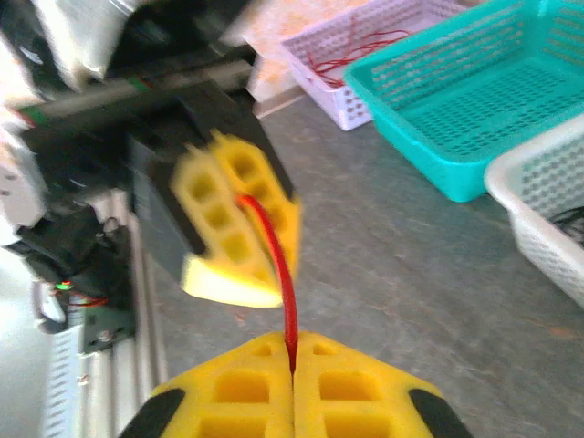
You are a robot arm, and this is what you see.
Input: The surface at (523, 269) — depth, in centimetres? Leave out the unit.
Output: 35.7
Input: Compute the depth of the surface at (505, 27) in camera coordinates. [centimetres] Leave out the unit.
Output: 53.0
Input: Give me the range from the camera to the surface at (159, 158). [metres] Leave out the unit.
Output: 0.120
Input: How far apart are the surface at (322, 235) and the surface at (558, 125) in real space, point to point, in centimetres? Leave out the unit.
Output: 26.7
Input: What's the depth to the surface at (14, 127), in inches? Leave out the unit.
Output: 4.1
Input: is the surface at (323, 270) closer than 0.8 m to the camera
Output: yes
